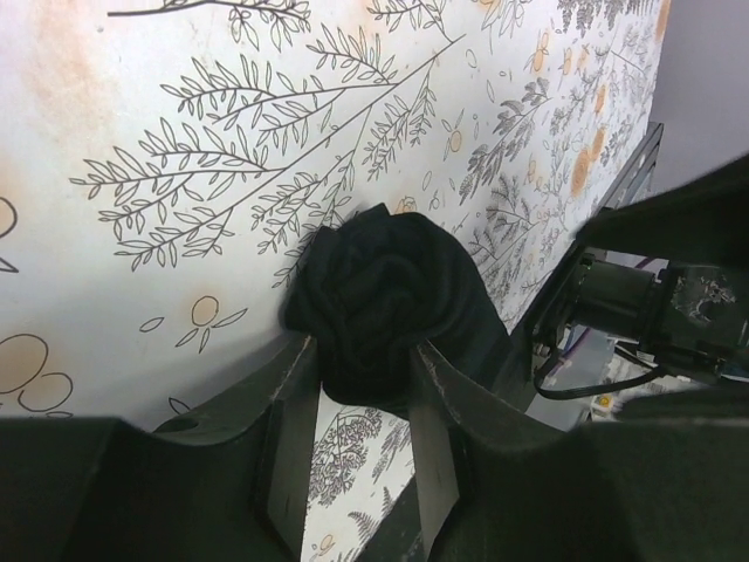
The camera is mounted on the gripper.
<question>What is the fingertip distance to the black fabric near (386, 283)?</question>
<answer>The fingertips are 2.2 cm from the black fabric.</answer>
